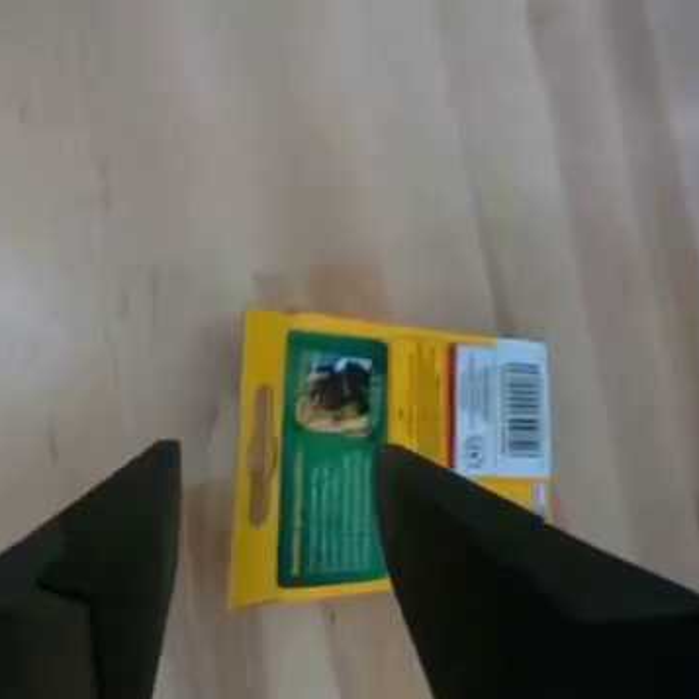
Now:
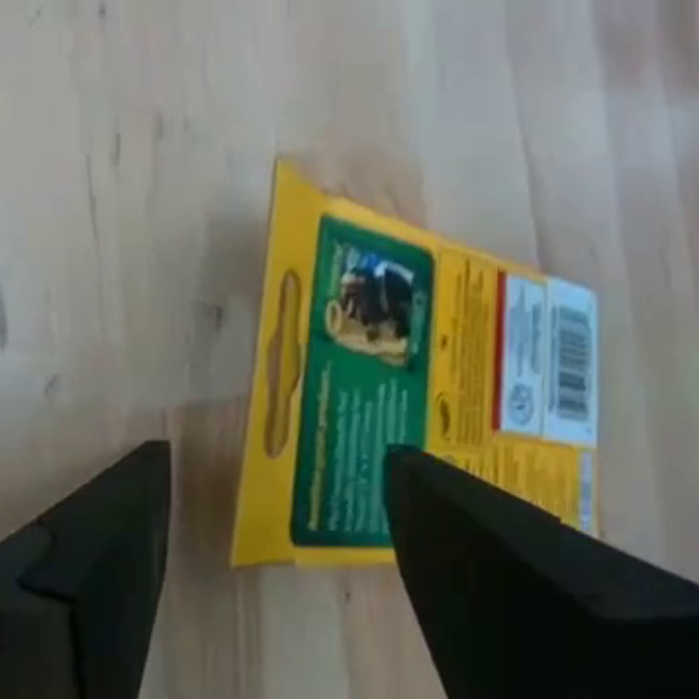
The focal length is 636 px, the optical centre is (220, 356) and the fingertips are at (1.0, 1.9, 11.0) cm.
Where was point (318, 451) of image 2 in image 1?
[296, 514]
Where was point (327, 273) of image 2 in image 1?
[296, 376]
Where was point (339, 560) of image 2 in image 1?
[321, 595]
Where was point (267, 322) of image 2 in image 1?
[246, 427]
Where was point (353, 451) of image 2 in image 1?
[324, 512]
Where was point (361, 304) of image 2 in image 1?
[326, 395]
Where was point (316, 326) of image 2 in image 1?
[288, 419]
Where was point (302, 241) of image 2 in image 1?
[271, 359]
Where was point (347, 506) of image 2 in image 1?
[323, 554]
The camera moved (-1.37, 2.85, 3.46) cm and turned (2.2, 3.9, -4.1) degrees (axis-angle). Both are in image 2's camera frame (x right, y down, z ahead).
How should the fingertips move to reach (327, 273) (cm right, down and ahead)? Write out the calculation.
In image 1: (296, 376)
Lens distortion: small
Without the rotation = (296, 376) rotated by (-2.2, -3.9, 4.1) degrees = (250, 404)
Shift in y = 404 - 273 = 131 px
Pixels from centre = 404 - 356 = 48 px
Depth = (focal length × move down - pixels from centre × move ahead) / shift = (636 × 2.85 - 48 × 3.46) / 131 = (1812.6 - 166.08) / 131 = 1646.52 / 131 = 12.6 cm
Right of the camera = (x - centre x) × depth / focal length = (327 - 220) × 12.6 / 636 = 2.1 cm
Down from the camera = (y - centre y) × depth / focal length = (273 - 356) × 12.6 / 636 = -1.6 cm
From the fingertips = (right, down, depth) - fingertips = (2.1, -1.6, 12.6) - (1.0, 1.9, 11.0) = (1.1, -3.5, 1.6) cm
Between the fingers? no
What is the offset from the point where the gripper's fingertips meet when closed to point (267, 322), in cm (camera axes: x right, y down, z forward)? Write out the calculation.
In image 1: (246, 427)
Lens distortion: small
Without the rotation = (246, 427) rotated by (-2.2, -3.9, 4.1) degrees = (197, 452)
Shift in y = 452 - 322 = 130 px
Pixels from centre = 452 - 356 = 96 px
Depth = (focal length × move down - pixels from centre × move ahead) / shift = (636 × 2.85 - 96 × 3.46) / 130 = (1812.6 - 332.16) / 130 = 1480.44 / 130 = 11.4 cm
Right of the camera = (x - centre x) × depth / focal length = (267 - 220) × 11.4 / 636 = 0.8 cm
Down from the camera = (y - centre y) × depth / focal length = (322 - 356) × 11.4 / 636 = -0.6 cm
From the fingertips = (right, down, depth) - fingertips = (0.8, -0.6, 11.4) - (1.0, 1.9, 11.0) = (-0.2, -2.5, 0.4) cm
Between the fingers? no
